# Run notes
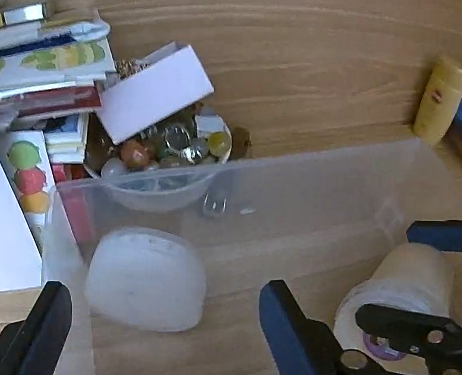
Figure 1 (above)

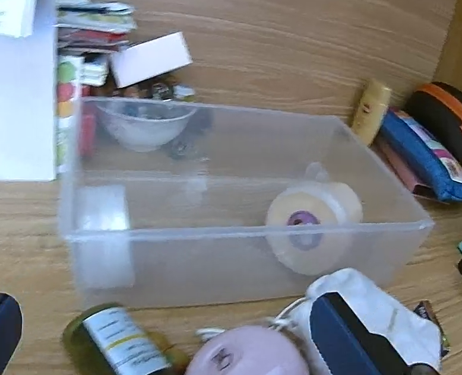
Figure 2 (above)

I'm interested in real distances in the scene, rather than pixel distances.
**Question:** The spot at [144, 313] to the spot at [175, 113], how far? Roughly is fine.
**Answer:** 17cm

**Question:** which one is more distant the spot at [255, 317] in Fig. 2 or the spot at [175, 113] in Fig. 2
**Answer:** the spot at [175, 113] in Fig. 2

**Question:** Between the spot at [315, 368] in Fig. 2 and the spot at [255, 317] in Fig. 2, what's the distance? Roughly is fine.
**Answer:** 8cm

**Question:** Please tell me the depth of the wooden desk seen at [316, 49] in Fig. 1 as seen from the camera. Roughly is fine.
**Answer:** 30cm

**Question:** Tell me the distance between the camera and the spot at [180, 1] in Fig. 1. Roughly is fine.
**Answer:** 24cm

